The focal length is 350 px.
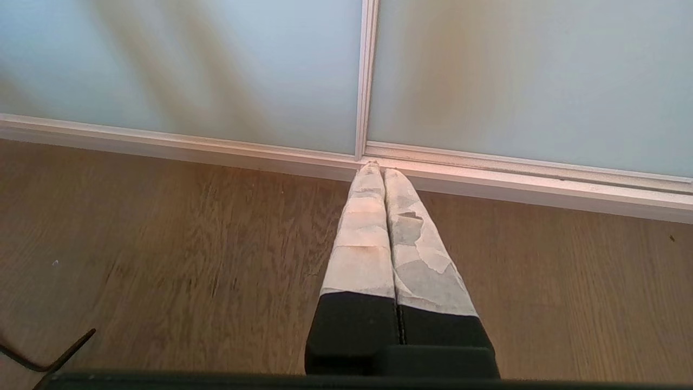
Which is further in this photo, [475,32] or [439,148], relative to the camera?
[439,148]

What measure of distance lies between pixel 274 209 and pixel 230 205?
99 mm

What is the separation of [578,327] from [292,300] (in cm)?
56.8

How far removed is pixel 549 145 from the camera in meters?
0.632

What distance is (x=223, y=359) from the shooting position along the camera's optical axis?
0.638 metres

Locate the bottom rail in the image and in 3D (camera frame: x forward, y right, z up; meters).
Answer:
[487, 181], at (0.734, 0.293, 0.033)

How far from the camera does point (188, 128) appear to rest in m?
0.732

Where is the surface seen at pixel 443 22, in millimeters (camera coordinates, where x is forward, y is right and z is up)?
(455, 124, 231)

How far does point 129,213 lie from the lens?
0.758 m

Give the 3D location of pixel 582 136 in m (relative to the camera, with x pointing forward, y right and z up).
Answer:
(0.604, 0.409, 0.107)

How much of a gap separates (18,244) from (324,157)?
2.194ft

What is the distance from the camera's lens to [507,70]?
19.71 inches

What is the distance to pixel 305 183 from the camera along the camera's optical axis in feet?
2.619

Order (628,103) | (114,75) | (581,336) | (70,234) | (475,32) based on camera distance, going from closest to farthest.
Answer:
1. (475,32)
2. (628,103)
3. (114,75)
4. (581,336)
5. (70,234)

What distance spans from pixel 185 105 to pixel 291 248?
0.349 meters

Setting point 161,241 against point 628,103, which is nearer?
point 628,103

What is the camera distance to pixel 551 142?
24.67 inches

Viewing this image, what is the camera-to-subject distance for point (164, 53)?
54.3cm
